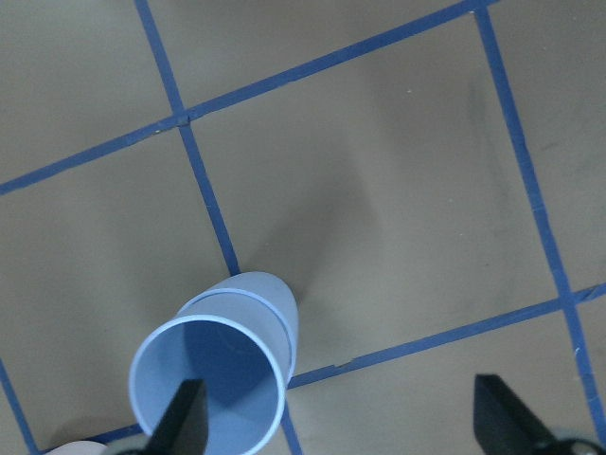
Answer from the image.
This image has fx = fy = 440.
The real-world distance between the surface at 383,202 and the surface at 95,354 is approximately 0.28 m.
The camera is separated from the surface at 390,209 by 0.34 m.
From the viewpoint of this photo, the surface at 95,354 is 0.38 m away.
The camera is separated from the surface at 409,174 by 0.34 m.
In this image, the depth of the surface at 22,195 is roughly 0.37 m.
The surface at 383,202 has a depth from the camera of 0.34 m.
